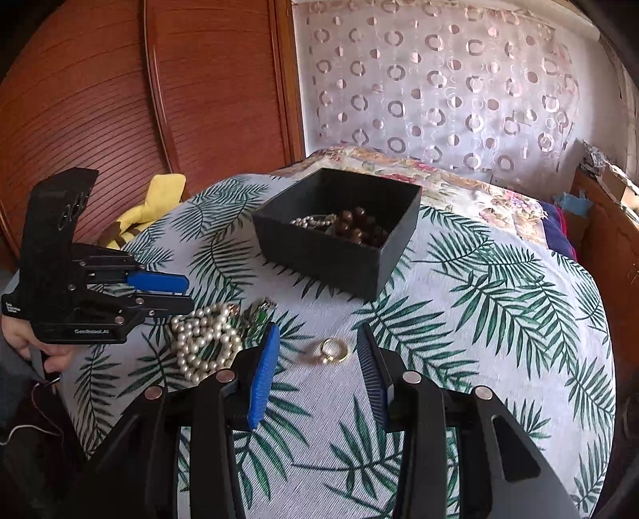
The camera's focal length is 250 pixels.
> How far is point (515,199) from me, looking through this camera? Roughly is fine.
approximately 0.92 meters
> Tell me how far into the scene point (320,355) sits, measured from the camera. Roughly is fine.
approximately 0.17 meters
> Which is nearer to us in this shot, point (262,380) or point (431,169)?
point (262,380)
> I'm trying to figure out if point (223,110) or point (389,151) is closer to the camera. Which?
point (223,110)
